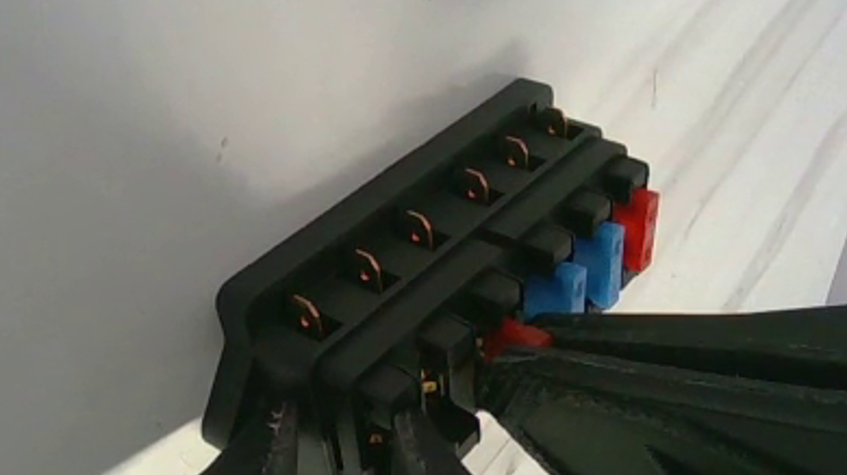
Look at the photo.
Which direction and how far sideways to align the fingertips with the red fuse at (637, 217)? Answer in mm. 69 mm to the right
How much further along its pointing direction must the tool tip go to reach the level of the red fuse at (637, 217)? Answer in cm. 4.8 cm
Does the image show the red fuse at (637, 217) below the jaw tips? no
